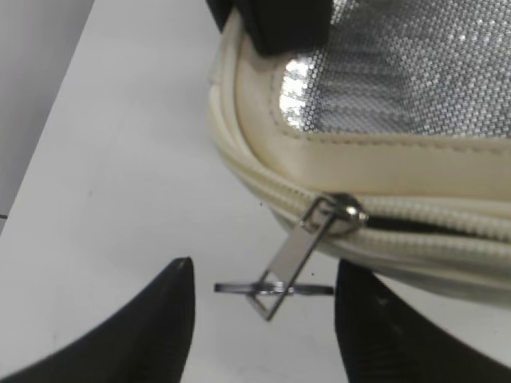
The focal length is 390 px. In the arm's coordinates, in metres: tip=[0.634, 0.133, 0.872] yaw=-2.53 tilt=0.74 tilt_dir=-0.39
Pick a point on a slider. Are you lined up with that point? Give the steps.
Slider: pixel (343, 212)
Where the gripper would land if lowered straight down: (346, 285)
Gap right in the picture ≈ 0.033 m
Gap up in the picture ≈ 0.019 m
Picture right, in the arm's axes = (cos(yaw), sin(yaw)) = (cos(-2.53), sin(-2.53)) = (-0.819, -0.574)
Picture up, in the arm's axes = (-sin(yaw), cos(yaw)) = (0.574, -0.819)
Move = gap right × picture right + gap up × picture up = 0.033 × (-0.819, -0.574) + 0.019 × (0.574, -0.819) = (-0.016, -0.035) m
New position = tip + move = (0.634, 0.133) + (-0.016, -0.035) = (0.618, 0.098) m
Length of the move = √((-0.016)² + (-0.035)²) = 0.038 m
Lined up (within 0.02 m)? 0.038 ≥ 0.02, so no
